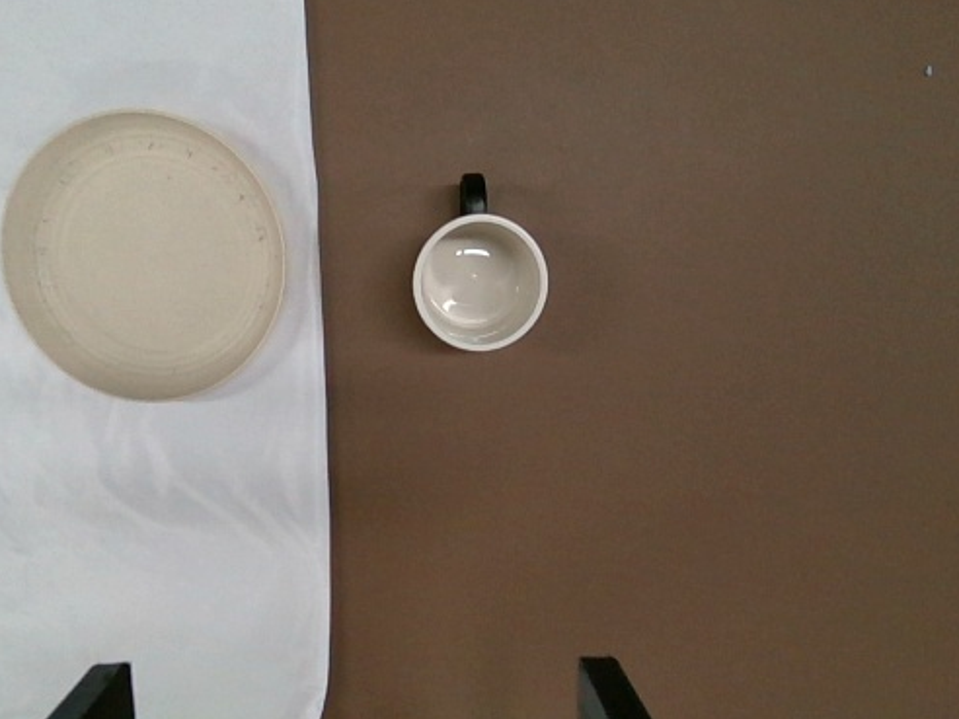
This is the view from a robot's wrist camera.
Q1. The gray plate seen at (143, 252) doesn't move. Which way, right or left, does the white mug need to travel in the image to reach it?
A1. left

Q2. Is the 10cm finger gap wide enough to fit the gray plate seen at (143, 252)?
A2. no

